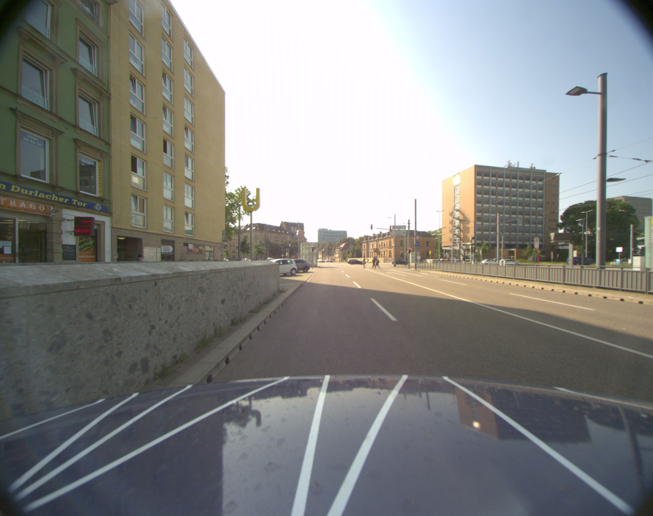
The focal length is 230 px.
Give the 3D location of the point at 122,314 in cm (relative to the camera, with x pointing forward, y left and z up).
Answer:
(233, 208, -55)

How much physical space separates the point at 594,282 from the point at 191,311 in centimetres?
1463

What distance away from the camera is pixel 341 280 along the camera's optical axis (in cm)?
1643

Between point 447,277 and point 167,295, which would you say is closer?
point 167,295

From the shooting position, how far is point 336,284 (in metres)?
14.1

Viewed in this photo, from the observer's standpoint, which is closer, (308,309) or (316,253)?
(308,309)

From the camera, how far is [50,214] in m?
10.9

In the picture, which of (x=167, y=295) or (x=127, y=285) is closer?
(x=127, y=285)

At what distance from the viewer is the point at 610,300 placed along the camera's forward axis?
8592mm

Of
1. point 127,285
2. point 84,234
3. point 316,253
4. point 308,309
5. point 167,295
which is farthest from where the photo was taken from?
point 316,253

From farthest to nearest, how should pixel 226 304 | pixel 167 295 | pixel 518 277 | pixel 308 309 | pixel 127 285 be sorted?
pixel 518 277
pixel 308 309
pixel 226 304
pixel 167 295
pixel 127 285

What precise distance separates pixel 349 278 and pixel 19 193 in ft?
56.2

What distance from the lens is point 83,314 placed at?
6.44 feet

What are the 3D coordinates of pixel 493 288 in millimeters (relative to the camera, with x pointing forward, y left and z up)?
(12240, -8854, -1471)

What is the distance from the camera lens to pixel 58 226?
11267mm

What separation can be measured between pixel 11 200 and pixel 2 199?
25cm

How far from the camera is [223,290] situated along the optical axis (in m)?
4.56

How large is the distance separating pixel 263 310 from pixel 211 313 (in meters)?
2.81

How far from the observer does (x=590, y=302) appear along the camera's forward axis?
8611 mm

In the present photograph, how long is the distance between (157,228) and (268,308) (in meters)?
15.9

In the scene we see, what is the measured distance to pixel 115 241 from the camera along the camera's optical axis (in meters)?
14.2

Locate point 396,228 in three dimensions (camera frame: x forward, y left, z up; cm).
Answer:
(3246, -974, 446)

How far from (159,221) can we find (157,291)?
19.0 metres
